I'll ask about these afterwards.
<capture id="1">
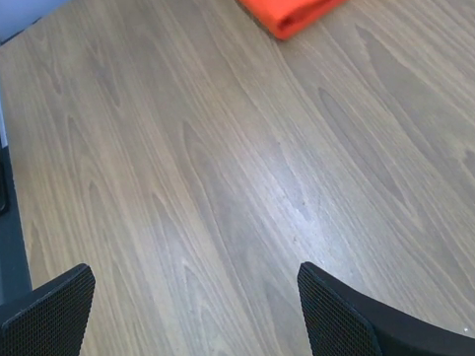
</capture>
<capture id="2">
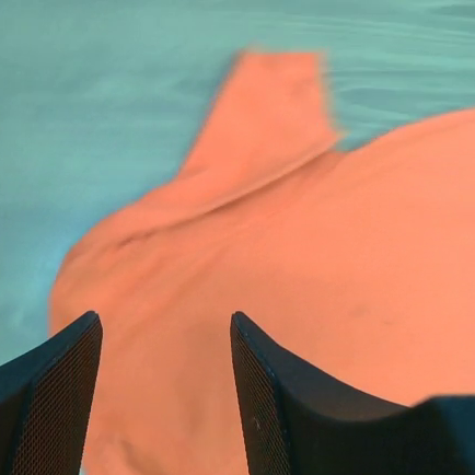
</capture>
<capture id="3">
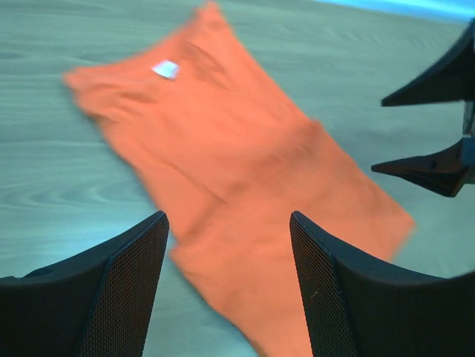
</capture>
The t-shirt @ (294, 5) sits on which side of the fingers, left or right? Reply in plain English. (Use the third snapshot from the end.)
From what I can see, right.
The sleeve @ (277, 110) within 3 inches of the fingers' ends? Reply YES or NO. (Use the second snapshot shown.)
NO
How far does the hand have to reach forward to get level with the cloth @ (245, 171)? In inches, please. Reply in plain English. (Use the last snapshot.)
Roughly 6.0 inches.
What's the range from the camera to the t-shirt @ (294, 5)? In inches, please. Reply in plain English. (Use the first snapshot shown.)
Estimated at 17.0 inches.
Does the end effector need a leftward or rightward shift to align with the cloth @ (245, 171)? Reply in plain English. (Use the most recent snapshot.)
For the cloth @ (245, 171), it's right.
